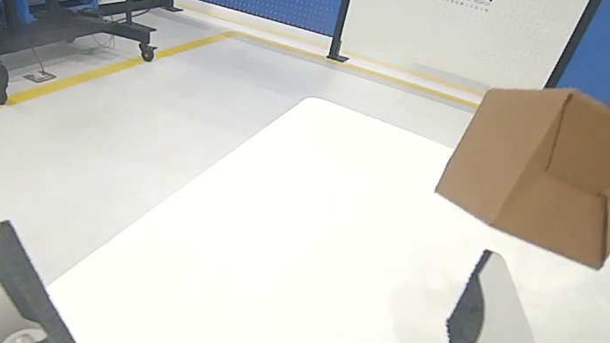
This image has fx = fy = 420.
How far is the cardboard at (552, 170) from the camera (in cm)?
21.7
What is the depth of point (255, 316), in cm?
35.2
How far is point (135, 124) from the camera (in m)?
1.872
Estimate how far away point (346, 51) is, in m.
3.140
